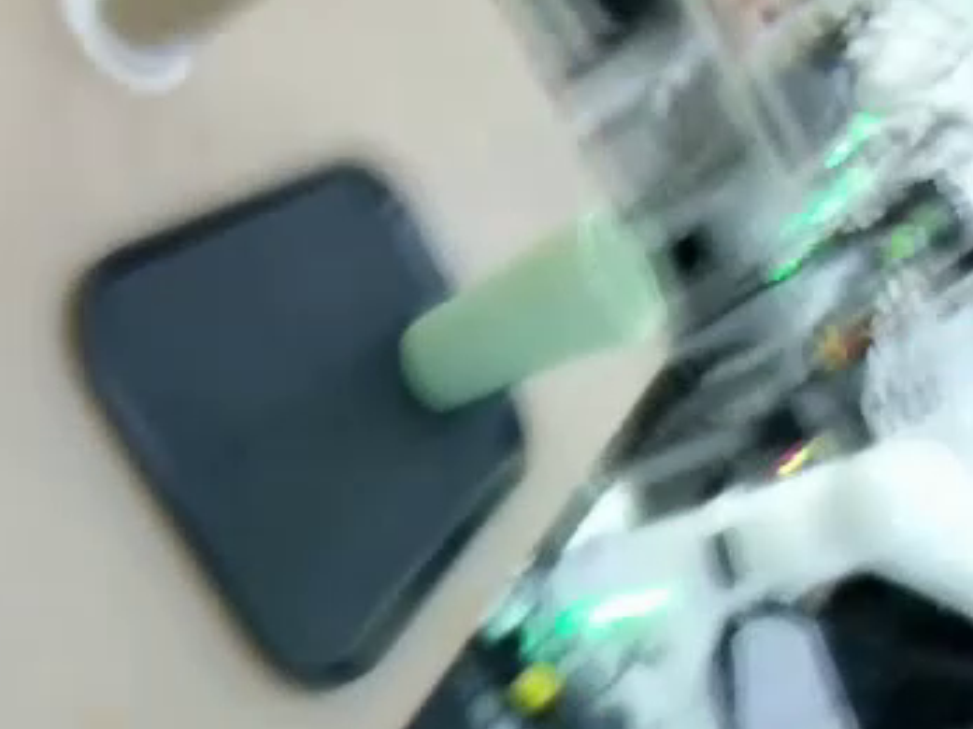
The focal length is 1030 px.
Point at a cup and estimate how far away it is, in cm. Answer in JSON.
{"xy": [584, 293], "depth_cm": 59.8}
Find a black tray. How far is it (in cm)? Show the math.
Location: (239, 329)
Edge pixels: (203, 215), (418, 603)
Apparent span = sqrt((418 - 203)**2 + (603 - 215)**2) = 444 px
True span ~ 26.2 cm
Distance = focal length * true span / apparent span = 1030 * 26.2 / 444 = 60.8 cm
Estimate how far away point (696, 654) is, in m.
1.063
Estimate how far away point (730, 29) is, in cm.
207.4
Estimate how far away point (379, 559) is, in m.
0.613
